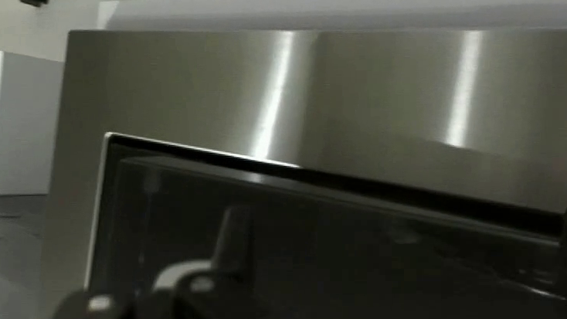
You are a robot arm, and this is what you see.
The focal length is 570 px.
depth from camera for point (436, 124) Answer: Around 0.277 m
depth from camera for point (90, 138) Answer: Around 0.445 m
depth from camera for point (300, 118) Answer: Around 0.325 m
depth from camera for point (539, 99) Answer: Around 0.250 m
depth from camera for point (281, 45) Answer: Around 0.335 m
